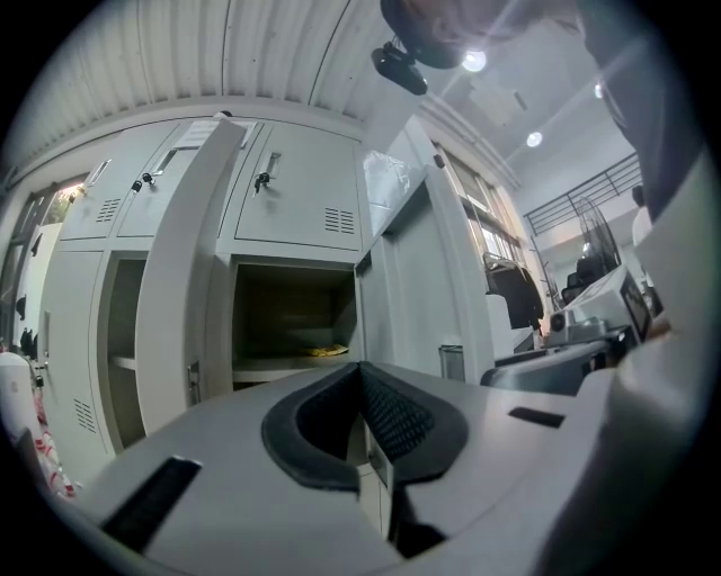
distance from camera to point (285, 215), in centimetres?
31.6 cm, roughly.

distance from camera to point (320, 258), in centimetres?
32.3 cm, roughly.

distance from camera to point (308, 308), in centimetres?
65.1 cm, roughly.

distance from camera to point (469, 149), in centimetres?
312.7 cm, roughly.

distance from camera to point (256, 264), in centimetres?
29.3 cm, roughly.

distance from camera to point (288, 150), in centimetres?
36.5 cm, roughly.

